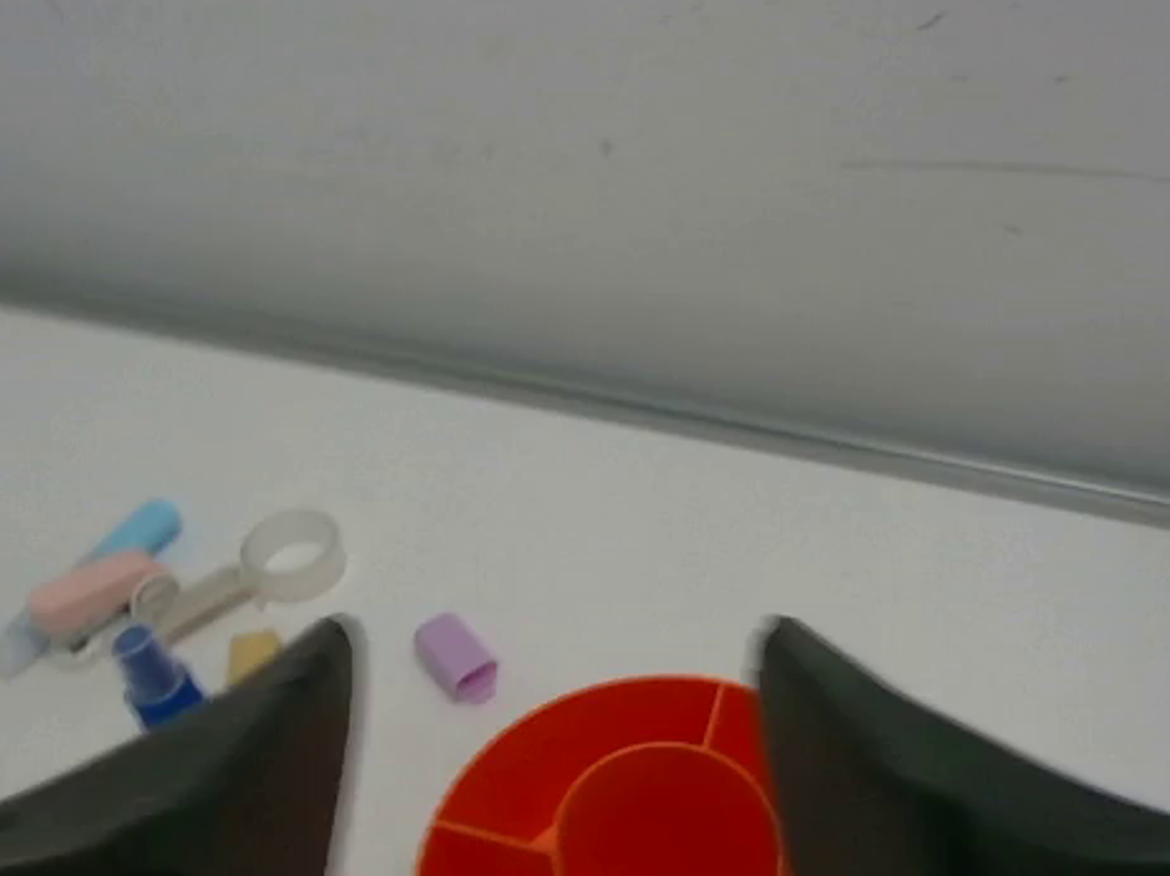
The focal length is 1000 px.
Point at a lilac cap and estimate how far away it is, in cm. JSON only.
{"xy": [452, 657], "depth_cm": 44.3}
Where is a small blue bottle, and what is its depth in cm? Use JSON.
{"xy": [160, 689], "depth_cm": 32.2}
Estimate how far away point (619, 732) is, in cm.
33.4
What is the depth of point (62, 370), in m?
0.672
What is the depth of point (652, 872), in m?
0.327
